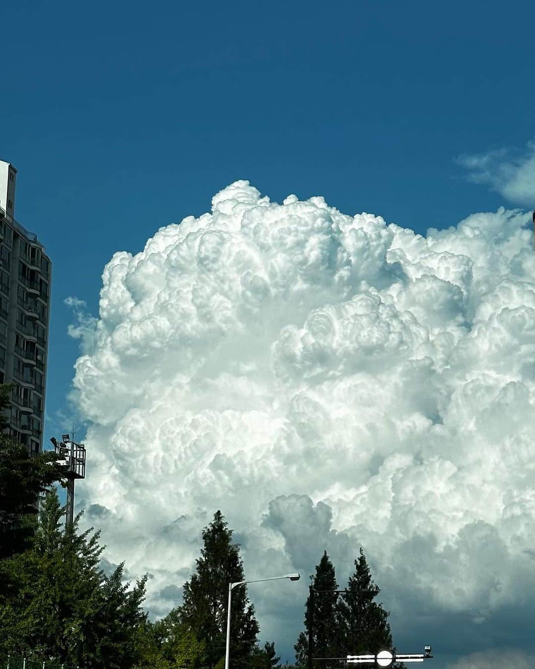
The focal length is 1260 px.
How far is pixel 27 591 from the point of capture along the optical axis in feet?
224

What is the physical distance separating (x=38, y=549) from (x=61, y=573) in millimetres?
3216

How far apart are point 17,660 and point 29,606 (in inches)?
569

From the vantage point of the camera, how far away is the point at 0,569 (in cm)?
6575

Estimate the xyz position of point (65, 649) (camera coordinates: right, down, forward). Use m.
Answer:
(-10.93, 17.02, 68.12)

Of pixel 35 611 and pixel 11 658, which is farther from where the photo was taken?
pixel 35 611

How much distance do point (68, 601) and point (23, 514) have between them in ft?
17.6

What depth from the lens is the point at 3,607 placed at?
66125 mm

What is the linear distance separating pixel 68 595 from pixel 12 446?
28.8 ft

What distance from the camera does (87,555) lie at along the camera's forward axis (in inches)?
2864

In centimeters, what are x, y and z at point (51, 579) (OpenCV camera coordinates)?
(-1192, 1354, 6969)

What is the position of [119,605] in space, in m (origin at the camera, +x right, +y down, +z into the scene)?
(-8.48, 15.51, 72.19)

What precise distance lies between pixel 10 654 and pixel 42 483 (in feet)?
34.3

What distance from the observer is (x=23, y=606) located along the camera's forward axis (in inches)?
2707

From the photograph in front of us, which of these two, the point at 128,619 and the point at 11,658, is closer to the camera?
the point at 11,658

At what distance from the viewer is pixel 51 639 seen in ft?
225

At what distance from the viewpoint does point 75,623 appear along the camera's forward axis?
67875mm

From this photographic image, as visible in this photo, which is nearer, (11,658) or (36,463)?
(11,658)

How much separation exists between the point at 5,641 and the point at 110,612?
826cm

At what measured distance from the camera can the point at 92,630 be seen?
69062 mm

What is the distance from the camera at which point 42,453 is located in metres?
74.1
